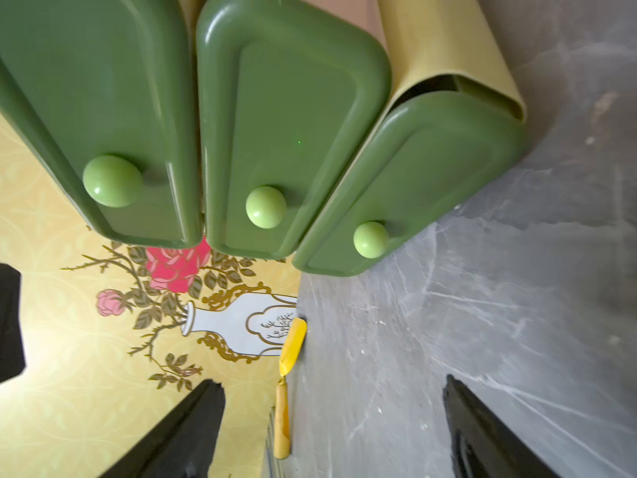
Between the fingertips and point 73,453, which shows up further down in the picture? point 73,453
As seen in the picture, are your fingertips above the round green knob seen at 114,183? no
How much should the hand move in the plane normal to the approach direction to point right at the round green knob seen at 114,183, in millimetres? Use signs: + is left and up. (+105, +52)
